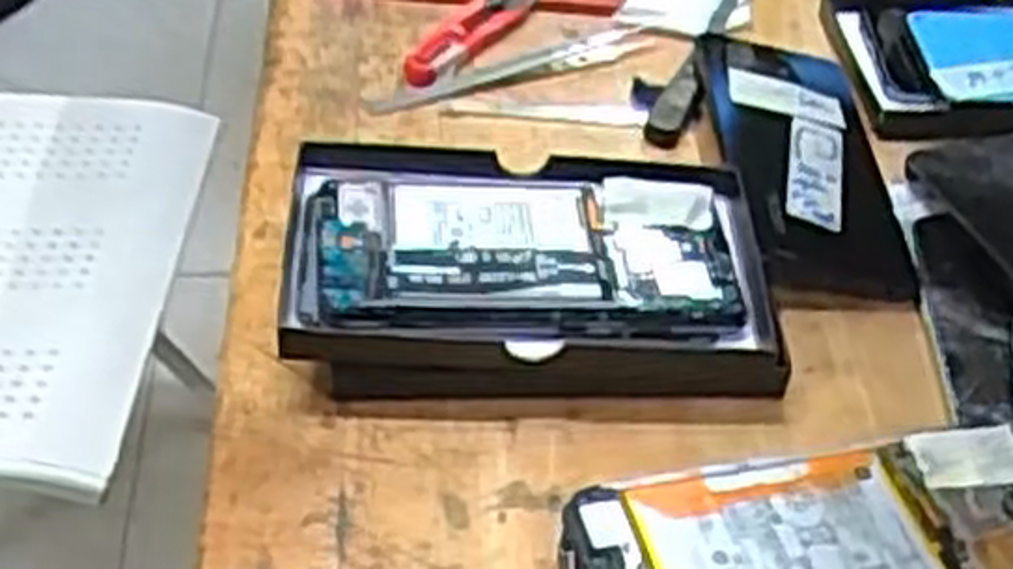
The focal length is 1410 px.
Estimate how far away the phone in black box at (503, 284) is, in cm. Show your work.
Edge pixels: (282, 268), (764, 268)
Real span: about 18.7 cm
Apparent span = 764 - 282 = 482 px
Depth = focal length * real span / apparent span = 1410 * 18.7 / 482 = 54.7 cm
